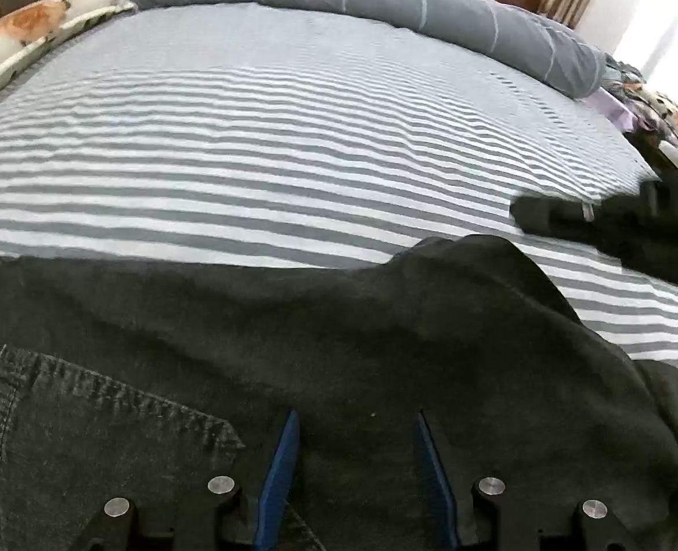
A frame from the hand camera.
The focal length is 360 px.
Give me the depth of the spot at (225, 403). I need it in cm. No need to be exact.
Depth: 12 cm.
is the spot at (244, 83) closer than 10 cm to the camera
No
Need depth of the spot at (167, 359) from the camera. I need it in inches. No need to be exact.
5 in from the camera.
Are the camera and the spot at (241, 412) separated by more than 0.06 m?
Yes
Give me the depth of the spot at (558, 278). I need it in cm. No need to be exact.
Estimated at 23 cm.
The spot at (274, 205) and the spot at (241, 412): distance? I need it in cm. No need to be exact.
Looks like 13 cm.
